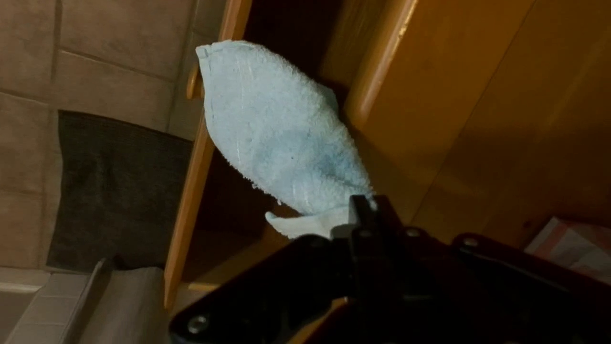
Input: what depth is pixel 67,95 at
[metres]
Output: 1.016 metres
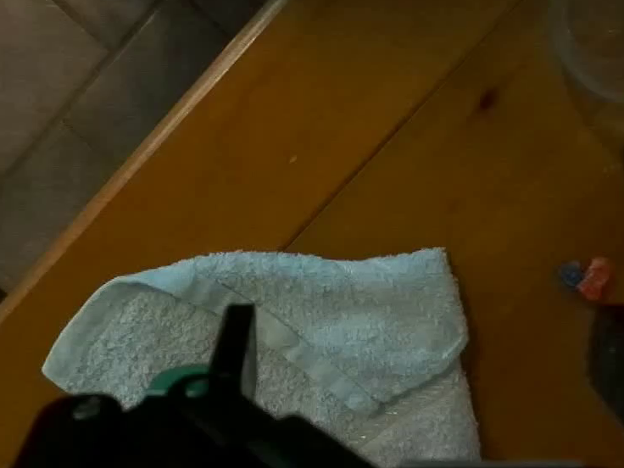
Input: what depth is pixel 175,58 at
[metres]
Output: 1.135 metres
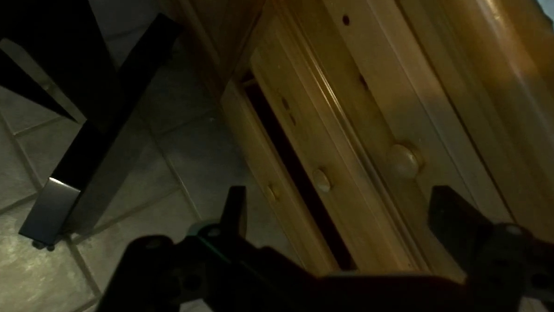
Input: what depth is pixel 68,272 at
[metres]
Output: 0.887 metres
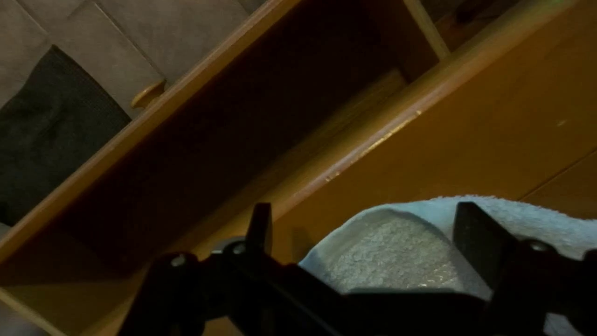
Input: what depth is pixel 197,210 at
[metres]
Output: 0.482 metres
